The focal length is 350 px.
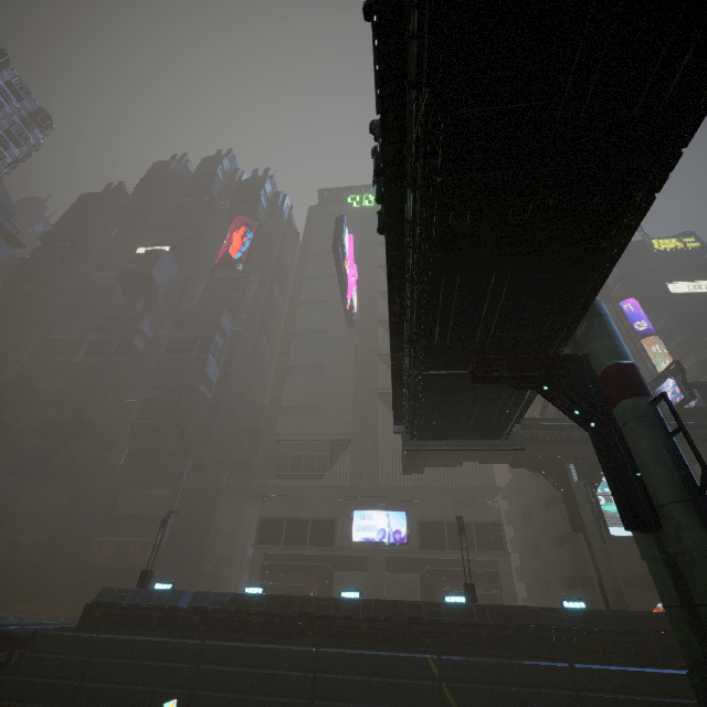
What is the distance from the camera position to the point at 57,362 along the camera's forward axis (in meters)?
51.4

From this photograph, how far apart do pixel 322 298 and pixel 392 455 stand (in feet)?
88.0

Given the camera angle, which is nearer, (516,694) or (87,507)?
(516,694)

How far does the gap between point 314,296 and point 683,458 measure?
165 feet

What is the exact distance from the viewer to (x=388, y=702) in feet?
53.4

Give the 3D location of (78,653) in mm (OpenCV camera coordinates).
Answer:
(-14488, 15829, 18656)

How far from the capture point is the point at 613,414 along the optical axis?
9.68m

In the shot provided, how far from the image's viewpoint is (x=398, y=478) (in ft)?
122

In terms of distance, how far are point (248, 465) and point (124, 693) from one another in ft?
83.8

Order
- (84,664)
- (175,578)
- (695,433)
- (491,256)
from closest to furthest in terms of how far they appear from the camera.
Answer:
(491,256) → (84,664) → (695,433) → (175,578)

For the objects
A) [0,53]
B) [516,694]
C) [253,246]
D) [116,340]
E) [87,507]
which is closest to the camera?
[516,694]

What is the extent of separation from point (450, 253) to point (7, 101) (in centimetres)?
11586

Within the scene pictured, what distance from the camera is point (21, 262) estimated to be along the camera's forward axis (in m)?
63.2

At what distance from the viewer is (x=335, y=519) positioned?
116 ft

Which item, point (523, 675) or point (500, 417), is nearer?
point (500, 417)

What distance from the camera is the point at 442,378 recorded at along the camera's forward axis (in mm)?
12484

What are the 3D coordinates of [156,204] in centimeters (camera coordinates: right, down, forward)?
(-4058, -3058, 7275)

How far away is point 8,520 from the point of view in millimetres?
38375

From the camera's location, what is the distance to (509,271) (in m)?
8.56

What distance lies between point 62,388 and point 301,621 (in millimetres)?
43827

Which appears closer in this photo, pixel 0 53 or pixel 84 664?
pixel 84 664

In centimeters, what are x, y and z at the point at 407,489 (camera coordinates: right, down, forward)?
(553, 1409, 3650)

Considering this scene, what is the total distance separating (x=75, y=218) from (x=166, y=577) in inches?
2813
